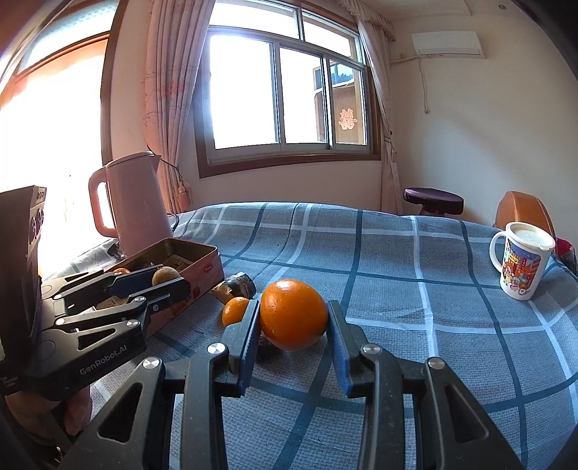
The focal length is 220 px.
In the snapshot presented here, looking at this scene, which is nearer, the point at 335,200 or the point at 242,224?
the point at 242,224

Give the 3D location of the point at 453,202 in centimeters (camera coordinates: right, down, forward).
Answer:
(138.7, -40.0, 150.3)

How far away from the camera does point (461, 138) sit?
1.555 meters

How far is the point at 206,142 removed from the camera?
1.126 metres

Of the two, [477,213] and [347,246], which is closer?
[347,246]

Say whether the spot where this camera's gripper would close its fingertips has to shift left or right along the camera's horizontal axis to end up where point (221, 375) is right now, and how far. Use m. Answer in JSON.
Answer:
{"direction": "left", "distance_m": 0.025}

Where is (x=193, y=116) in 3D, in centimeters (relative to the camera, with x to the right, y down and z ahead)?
(-54.7, -73.7, 98.8)

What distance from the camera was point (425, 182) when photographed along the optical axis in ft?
6.800

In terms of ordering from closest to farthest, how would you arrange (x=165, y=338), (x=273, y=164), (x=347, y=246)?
(x=165, y=338) → (x=347, y=246) → (x=273, y=164)

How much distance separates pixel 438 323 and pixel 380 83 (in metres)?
2.385

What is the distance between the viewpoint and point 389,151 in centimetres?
203.2

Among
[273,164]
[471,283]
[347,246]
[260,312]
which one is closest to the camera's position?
[260,312]

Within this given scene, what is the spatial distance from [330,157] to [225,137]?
0.862 meters

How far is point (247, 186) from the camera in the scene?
1343mm

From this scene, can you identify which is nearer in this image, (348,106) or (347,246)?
(347,246)

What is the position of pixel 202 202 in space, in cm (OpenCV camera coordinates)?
(-51.7, -27.0, 119.1)

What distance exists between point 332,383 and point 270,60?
6.015 ft

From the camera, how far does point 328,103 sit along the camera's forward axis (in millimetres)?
1582

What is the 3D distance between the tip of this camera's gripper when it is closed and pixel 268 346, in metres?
0.097

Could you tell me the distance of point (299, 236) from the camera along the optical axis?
0.425 metres

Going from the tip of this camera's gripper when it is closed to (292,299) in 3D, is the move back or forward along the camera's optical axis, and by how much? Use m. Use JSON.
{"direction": "back", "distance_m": 0.028}

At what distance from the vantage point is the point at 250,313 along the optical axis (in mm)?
102

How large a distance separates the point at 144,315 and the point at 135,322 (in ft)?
0.054

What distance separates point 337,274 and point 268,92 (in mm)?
1540

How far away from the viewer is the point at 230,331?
3.54 inches

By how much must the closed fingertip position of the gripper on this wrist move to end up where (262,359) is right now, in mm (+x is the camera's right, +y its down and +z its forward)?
(-29, 69, 63)

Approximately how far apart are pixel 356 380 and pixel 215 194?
131.0 centimetres
